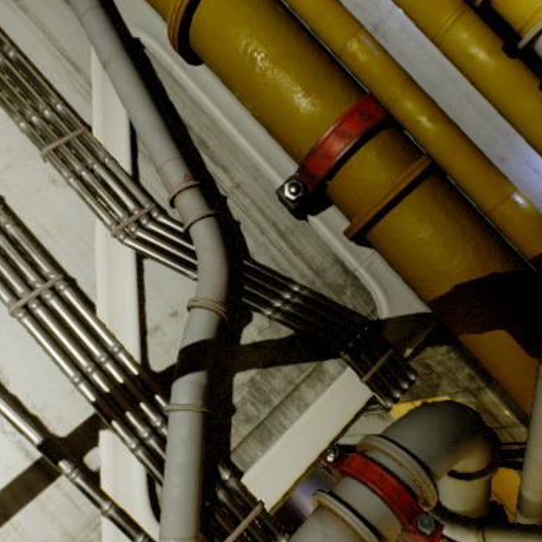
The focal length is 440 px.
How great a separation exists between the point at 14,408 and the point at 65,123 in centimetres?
225

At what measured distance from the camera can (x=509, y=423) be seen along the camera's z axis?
4148mm

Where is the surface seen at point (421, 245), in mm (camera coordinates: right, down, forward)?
(1122, -174, 3399)

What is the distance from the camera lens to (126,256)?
3.40m

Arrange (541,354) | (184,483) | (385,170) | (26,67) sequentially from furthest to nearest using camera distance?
(26,67), (385,170), (541,354), (184,483)

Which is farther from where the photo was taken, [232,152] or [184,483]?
[232,152]

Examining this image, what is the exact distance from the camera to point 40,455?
2812mm

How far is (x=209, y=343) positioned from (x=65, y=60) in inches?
113

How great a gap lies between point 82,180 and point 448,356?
358 centimetres

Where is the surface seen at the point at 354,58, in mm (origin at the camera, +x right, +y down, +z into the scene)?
(566, -1431, 3212)

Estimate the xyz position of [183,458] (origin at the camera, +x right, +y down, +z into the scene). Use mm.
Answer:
(-564, 1207, 2709)

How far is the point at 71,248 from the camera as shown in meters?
3.40

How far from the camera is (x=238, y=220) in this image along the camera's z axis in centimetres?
391

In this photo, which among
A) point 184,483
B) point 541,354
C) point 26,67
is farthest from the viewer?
point 26,67

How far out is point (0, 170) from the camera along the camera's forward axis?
348cm

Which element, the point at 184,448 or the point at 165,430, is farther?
the point at 165,430

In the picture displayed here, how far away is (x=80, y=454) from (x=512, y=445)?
3983 mm

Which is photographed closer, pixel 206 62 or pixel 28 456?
pixel 28 456

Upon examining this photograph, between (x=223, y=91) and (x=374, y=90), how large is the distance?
1.59 meters

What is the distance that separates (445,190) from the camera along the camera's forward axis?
3458 mm

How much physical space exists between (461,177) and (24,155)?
3.30 metres

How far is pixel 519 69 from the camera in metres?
2.60

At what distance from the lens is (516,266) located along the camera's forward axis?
3379 millimetres
